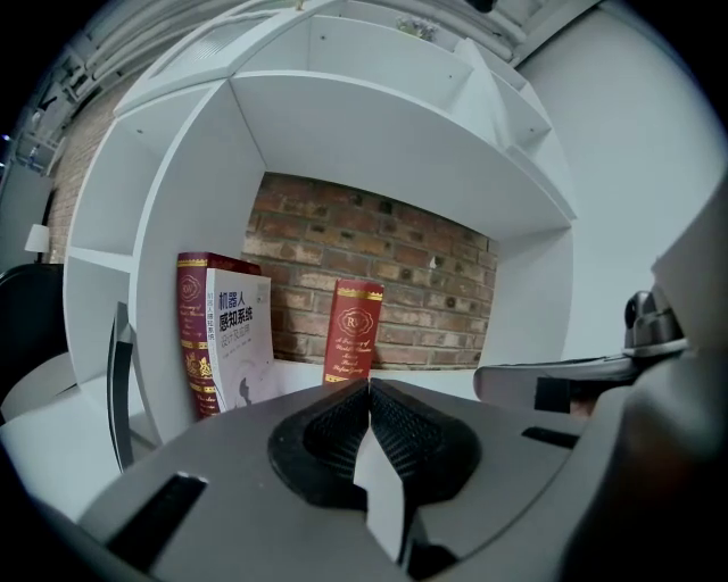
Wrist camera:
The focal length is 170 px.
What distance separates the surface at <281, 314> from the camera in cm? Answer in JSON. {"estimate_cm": 41.3}
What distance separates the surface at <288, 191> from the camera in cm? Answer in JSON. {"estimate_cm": 40.1}
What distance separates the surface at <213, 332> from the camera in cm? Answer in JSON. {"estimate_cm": 14.9}
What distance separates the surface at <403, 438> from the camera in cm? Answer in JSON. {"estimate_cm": 7.1}
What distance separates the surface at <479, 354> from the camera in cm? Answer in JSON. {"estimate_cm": 56.0}
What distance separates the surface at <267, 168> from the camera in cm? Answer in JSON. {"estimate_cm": 31.6}
